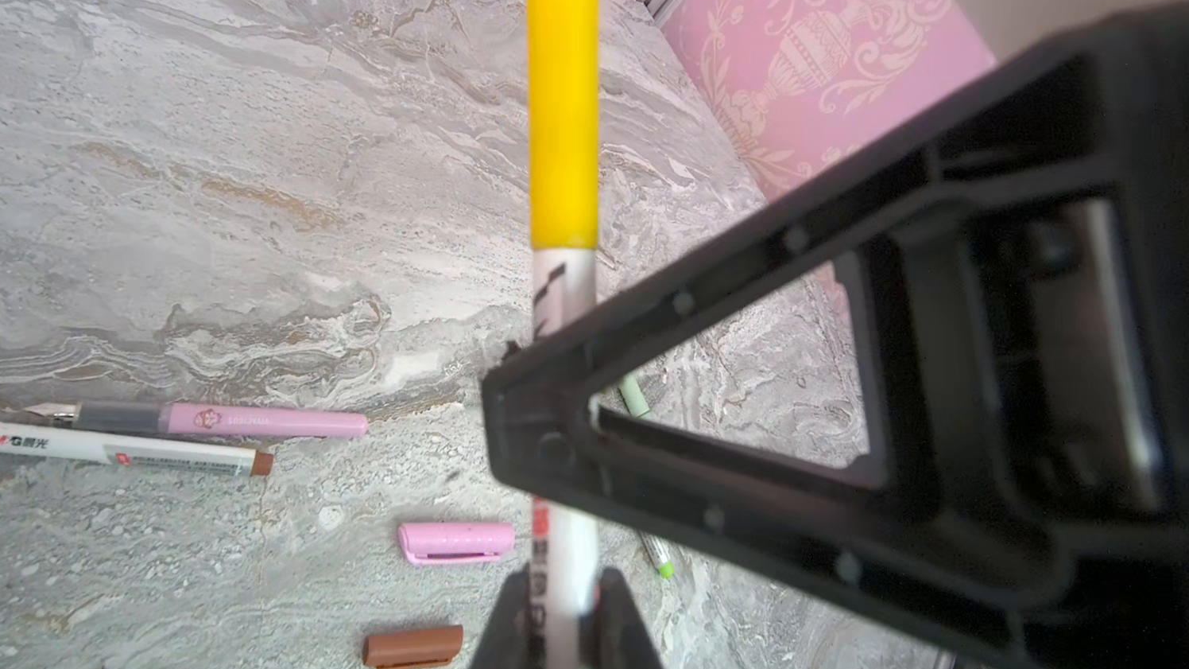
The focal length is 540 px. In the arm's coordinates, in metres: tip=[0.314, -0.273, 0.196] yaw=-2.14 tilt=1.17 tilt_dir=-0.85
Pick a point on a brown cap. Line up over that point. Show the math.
Brown cap: pixel (421, 648)
Going straight down, the gripper lands at: (562, 600)
Error right in the picture ≈ 0.041 m (measured in the arm's xy plane; from this camera angle, the point appears left of the landing spot)
Error up in the picture ≈ 0.004 m
Picture right, in the arm's axes = (cos(yaw), sin(yaw)) = (cos(-2.14), sin(-2.14)) = (-0.539, -0.842)
Picture up, in the arm's axes = (-sin(yaw), cos(yaw)) = (0.842, -0.539)
Move = error right × picture right + error up × picture up = 0.041 × (-0.539, -0.842) + 0.004 × (0.842, -0.539) = (-0.019, -0.037) m
New position = tip + move = (0.314, -0.273) + (-0.019, -0.037) = (0.295, -0.310) m
Length of the move = √((-0.019)² + (-0.037)²) = 0.042 m
Lined up before moving (within 0.02 m)? 0.042 ≥ 0.02, so no
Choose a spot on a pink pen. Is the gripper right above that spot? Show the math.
Pink pen: pixel (98, 416)
Going straight down, the gripper lands at: (562, 600)
Error right in the picture ≈ -0.101 m
Error up in the picture ≈ 0.072 m
Picture right, in the arm's axes = (cos(yaw), sin(yaw)) = (cos(-2.14), sin(-2.14)) = (-0.539, -0.842)
Picture up, in the arm's axes = (-sin(yaw), cos(yaw)) = (0.842, -0.539)
Move = error right × picture right + error up × picture up = -0.101 × (-0.539, -0.842) + 0.072 × (0.842, -0.539) = (0.115, 0.046) m
New position = tip + move = (0.314, -0.273) + (0.115, 0.046) = (0.429, -0.227) m
Length of the move = √(0.115² + 0.046²) = 0.124 m
Lined up (within 0.02 m)? 0.124 ≥ 0.02, so no
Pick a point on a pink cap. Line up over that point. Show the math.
Pink cap: pixel (442, 542)
Going straight down, the gripper lands at: (562, 600)
Error right in the picture ≈ 0.045 m (measured in the arm's xy plane; from this camera angle, the point appears left of the landing spot)
Error up in the picture ≈ 0.044 m
Picture right, in the arm's axes = (cos(yaw), sin(yaw)) = (cos(-2.14), sin(-2.14)) = (-0.539, -0.842)
Picture up, in the arm's axes = (-sin(yaw), cos(yaw)) = (0.842, -0.539)
Move = error right × picture right + error up × picture up = 0.045 × (-0.539, -0.842) + 0.044 × (0.842, -0.539) = (0.013, -0.062) m
New position = tip + move = (0.314, -0.273) + (0.013, -0.062) = (0.327, -0.335) m
Length of the move = √(0.013² + (-0.062)²) = 0.063 m
Lined up before moving (within 0.02 m)? 0.063 ≥ 0.02, so no
